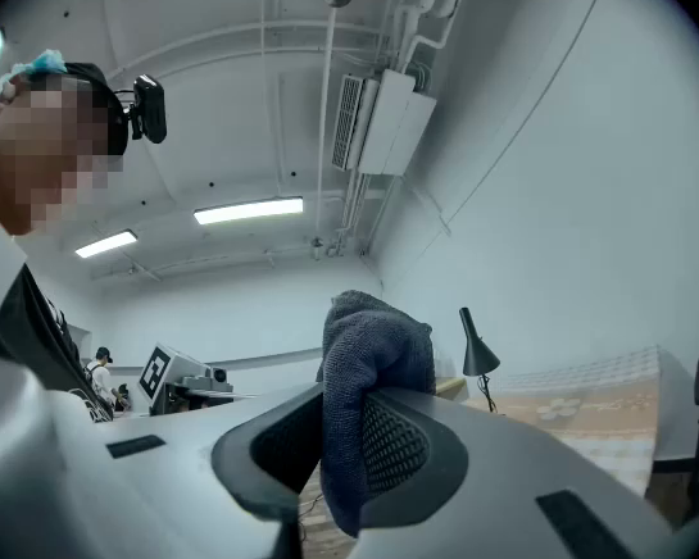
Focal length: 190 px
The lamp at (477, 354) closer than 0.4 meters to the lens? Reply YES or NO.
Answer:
NO
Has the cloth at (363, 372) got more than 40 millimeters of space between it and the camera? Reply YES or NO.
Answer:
YES
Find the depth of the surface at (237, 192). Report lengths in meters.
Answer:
2.27 meters
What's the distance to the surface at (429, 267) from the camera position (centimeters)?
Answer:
211 centimeters
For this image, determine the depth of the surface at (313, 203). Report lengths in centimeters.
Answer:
266 centimeters
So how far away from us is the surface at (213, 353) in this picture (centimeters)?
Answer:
254 centimeters
